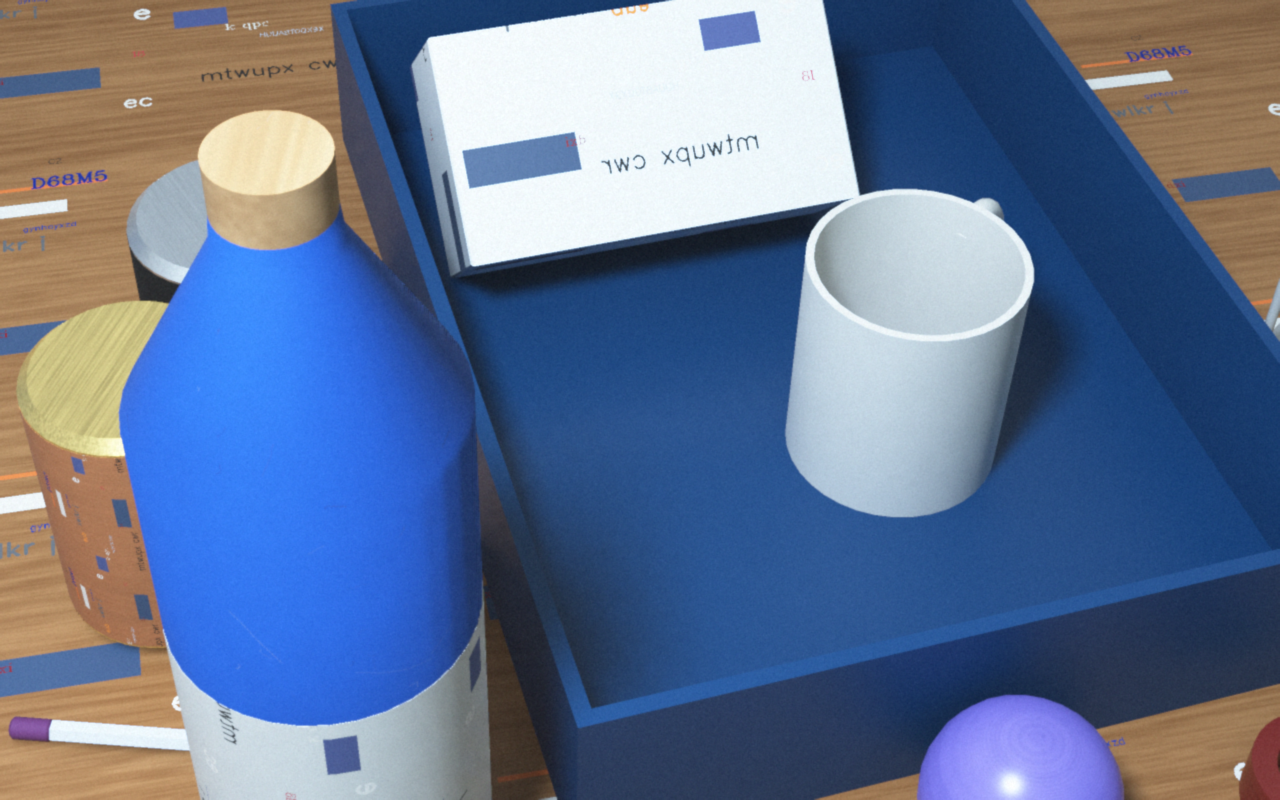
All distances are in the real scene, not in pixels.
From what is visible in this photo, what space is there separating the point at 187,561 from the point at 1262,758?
391 millimetres

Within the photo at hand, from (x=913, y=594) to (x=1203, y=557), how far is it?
115 mm

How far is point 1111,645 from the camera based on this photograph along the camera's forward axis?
69.5cm

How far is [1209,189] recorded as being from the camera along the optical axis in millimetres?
947

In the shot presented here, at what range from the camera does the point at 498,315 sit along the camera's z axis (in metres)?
0.87

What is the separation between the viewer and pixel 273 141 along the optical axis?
0.46 metres

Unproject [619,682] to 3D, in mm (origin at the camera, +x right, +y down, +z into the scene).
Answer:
(-7, 102, 737)

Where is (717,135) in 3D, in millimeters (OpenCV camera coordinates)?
(32, -109, 848)

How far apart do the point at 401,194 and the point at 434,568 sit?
323 mm

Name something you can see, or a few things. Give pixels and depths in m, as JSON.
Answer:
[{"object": "mug", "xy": [896, 388], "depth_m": 0.747}]

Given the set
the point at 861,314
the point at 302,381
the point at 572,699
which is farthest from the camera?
the point at 861,314

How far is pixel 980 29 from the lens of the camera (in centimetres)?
95.6

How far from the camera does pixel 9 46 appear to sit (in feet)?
3.27

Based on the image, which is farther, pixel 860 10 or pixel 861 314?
pixel 860 10

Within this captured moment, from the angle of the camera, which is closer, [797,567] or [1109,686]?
[1109,686]

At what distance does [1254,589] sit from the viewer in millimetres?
697

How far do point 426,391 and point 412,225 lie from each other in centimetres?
31.5

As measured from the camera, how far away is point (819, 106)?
0.86 meters
